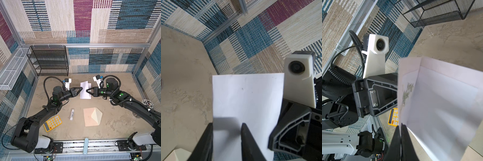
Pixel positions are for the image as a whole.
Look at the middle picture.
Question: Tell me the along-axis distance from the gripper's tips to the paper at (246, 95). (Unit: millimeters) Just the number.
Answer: 10

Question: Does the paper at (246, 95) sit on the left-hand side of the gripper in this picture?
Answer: No

